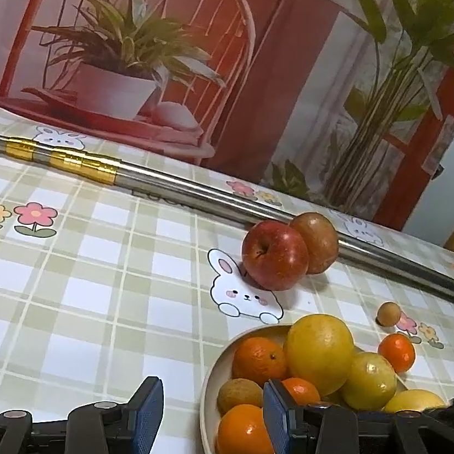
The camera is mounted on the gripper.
The breadth of the red apple located at <274, 249> is about 6.5 centimeters.
The direct distance between the brown fruit located at <320, 234> and the red apple located at <274, 249> works out to 7.3 centimeters.
Of the two, the long metal pole located at <106, 170> and the red apple located at <274, 249>, the one nearest the camera is the red apple.
